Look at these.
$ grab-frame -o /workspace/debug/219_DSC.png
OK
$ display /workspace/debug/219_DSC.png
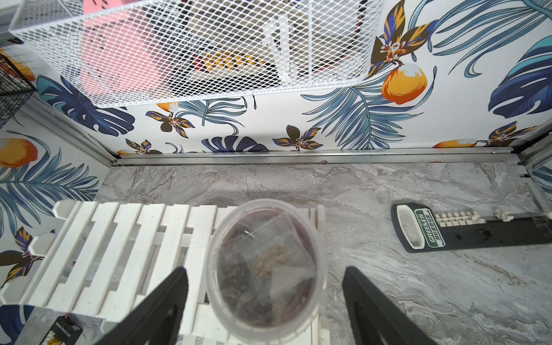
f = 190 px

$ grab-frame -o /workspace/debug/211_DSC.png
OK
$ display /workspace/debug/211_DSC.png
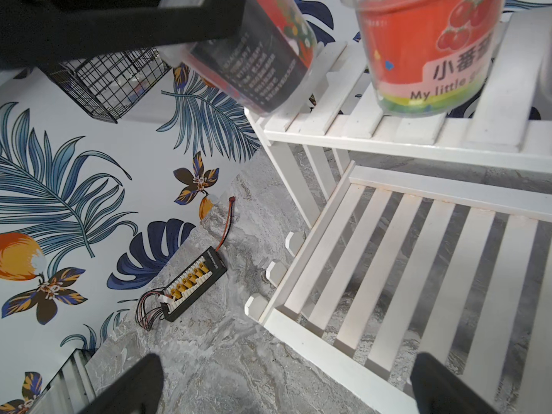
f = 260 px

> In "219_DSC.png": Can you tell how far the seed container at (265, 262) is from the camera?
4.2 inches
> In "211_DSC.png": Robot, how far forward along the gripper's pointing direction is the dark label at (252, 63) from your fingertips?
3.4 inches
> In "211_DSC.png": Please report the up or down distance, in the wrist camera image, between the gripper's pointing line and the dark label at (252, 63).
3.8 inches up
